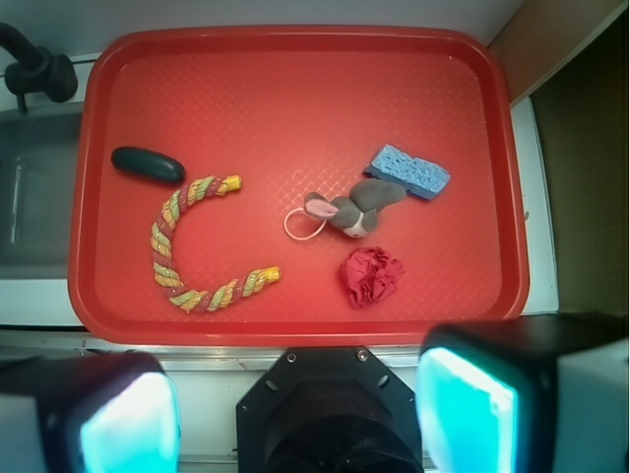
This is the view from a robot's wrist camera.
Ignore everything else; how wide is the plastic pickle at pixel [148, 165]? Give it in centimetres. Probably around 2.4 cm.
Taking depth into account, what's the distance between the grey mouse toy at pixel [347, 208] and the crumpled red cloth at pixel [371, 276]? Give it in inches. About 2.2 in, straight-line.
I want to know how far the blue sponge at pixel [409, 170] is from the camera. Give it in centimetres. Estimated at 27.9 cm.
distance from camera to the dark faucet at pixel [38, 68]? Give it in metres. Roughly 0.293 m from the viewpoint.
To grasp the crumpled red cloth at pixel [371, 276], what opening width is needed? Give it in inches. Roughly 1.9 in.
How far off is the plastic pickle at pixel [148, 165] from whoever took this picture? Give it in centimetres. It's about 28.5 cm away.
